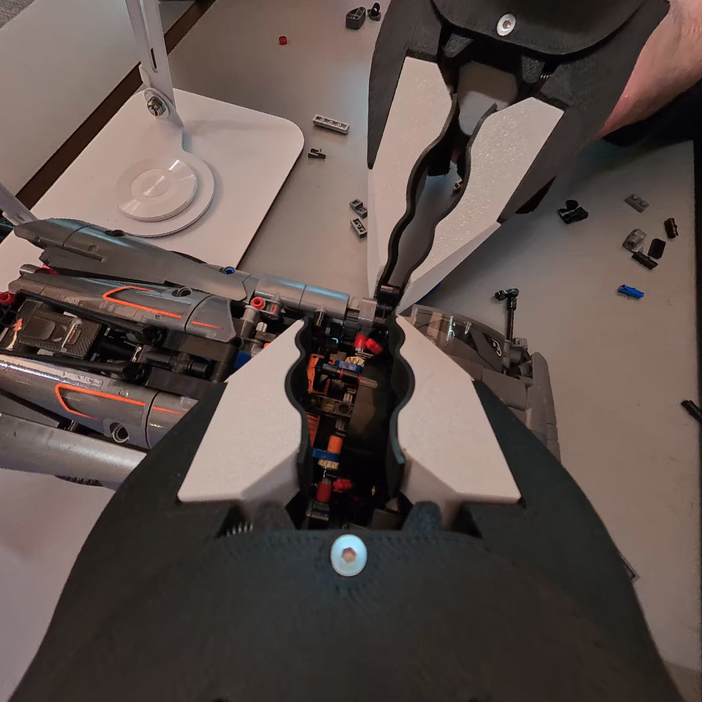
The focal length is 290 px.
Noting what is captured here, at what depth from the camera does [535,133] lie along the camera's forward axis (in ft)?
0.37

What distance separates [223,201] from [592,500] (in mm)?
324

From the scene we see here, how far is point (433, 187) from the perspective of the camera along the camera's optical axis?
245 mm

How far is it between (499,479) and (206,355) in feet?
0.36

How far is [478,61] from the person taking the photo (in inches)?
4.77

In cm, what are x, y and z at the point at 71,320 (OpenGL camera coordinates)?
(-11.9, 1.3, -12.5)

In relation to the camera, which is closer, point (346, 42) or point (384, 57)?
point (384, 57)

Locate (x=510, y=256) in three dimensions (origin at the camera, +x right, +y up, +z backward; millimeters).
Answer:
(122, 72, -225)

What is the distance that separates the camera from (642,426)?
18.6cm

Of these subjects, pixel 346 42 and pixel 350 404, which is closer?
pixel 350 404

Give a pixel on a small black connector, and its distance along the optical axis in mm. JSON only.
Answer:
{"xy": [387, 291], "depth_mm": 154}

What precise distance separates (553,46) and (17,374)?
0.23m

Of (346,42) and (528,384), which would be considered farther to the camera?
(346,42)

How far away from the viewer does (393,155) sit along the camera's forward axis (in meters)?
0.13

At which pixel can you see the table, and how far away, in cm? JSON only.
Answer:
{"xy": [570, 341], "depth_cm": 20.4}

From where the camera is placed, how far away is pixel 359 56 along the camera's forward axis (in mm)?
296

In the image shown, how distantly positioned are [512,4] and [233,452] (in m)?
0.17

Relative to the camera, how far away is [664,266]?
0.22 meters

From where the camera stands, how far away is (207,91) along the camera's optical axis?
277 millimetres
